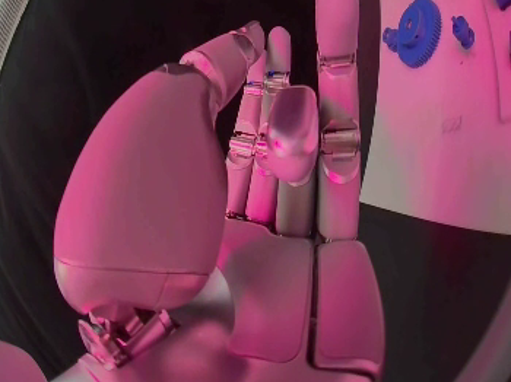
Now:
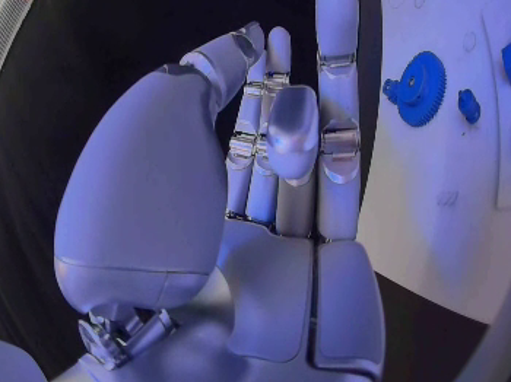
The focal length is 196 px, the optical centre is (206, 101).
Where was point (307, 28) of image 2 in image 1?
out of view
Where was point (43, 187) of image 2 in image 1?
[51, 177]
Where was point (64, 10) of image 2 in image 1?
[63, 1]
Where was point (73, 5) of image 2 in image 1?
out of view
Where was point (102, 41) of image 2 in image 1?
[104, 26]
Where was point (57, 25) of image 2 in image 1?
[57, 16]
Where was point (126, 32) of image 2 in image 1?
[127, 15]
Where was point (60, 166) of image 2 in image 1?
[67, 154]
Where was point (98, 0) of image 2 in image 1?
out of view
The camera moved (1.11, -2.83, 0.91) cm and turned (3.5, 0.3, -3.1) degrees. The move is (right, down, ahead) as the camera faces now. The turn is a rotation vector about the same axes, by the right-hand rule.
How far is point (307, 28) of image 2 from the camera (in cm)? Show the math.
Match in image 1: out of view, so can't triangulate
Depth ~ 55.1 cm
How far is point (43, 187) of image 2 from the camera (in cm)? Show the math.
Match in image 1: (51, 177)
Lens distortion: too large to triangulate
Depth ~ 62.6 cm
